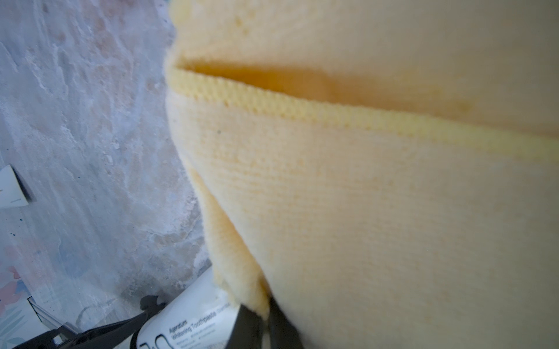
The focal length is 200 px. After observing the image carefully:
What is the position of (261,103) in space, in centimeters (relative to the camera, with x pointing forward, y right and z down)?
(5.2, -0.2, -1.8)

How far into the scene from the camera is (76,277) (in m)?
0.271

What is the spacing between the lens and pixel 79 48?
121 mm

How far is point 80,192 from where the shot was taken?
182mm

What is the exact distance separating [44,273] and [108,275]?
10.26 inches

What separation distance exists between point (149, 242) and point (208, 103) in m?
0.148

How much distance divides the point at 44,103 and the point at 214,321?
209mm

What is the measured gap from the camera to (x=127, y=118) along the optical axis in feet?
0.403

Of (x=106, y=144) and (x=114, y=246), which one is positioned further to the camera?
(x=114, y=246)

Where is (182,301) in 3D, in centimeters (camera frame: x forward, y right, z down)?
(12.5, -5.6, 7.6)

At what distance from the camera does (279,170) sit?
5.6 cm

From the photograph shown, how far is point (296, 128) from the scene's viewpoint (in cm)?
5.4

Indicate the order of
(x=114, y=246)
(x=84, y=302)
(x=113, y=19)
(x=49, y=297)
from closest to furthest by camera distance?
1. (x=113, y=19)
2. (x=114, y=246)
3. (x=84, y=302)
4. (x=49, y=297)

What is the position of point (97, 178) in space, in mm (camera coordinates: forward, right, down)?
(161, -141, 3)

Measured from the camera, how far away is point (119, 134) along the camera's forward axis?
5.15 inches

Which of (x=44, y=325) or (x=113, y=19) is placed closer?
(x=113, y=19)

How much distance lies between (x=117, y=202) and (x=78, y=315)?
0.336 meters

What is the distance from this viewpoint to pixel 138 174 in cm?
13.5

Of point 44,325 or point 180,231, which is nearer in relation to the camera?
point 180,231

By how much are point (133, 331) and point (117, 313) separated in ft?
0.437

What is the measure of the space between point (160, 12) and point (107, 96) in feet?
0.220

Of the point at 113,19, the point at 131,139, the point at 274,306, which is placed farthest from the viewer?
the point at 131,139

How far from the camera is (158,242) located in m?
0.151
